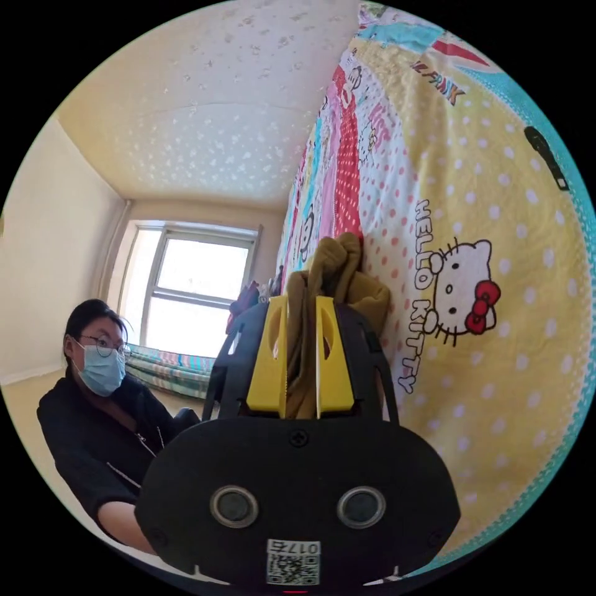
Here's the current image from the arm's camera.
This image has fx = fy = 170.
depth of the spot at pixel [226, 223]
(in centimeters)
178.3 centimeters.
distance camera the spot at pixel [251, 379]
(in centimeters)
6.8 centimeters.
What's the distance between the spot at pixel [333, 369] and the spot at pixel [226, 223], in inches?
84.3 inches.
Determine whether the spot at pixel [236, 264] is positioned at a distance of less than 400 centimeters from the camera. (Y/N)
Y.
